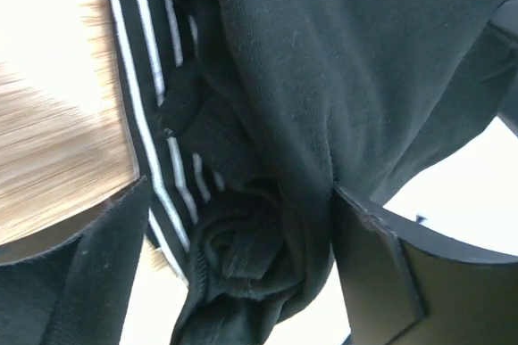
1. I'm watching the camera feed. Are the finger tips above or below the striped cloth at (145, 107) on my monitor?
Below.
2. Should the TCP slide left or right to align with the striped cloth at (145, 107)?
Left.
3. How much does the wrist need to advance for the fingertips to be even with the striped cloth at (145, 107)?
0.023 m.
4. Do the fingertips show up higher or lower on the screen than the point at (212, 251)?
Higher.
